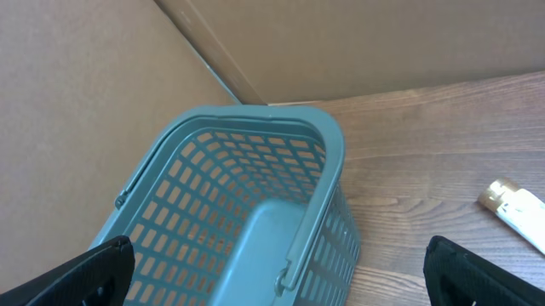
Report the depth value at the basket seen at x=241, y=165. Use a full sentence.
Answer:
The basket seen at x=241, y=165 has a depth from the camera of 48.8 centimeters.
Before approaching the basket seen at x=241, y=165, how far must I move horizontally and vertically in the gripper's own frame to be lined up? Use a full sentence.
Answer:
To line the gripper up with the basket seen at x=241, y=165 in its own frame, it should move 5.6 centimeters left and 16.1 centimeters down.
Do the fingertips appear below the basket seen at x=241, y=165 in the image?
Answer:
Yes.
